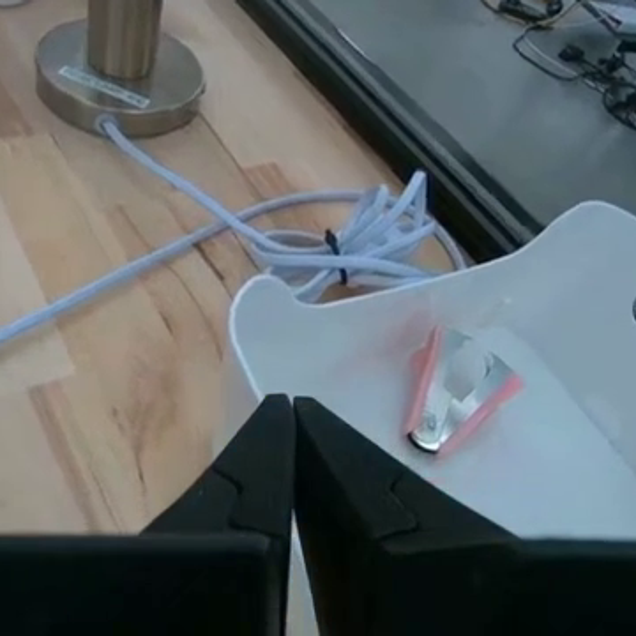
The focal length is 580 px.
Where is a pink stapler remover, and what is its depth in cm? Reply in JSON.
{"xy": [467, 382], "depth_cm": 24.4}
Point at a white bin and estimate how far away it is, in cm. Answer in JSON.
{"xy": [608, 458], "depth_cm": 26.0}
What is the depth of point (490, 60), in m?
2.49
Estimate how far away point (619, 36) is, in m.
2.62
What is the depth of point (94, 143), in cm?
31.5
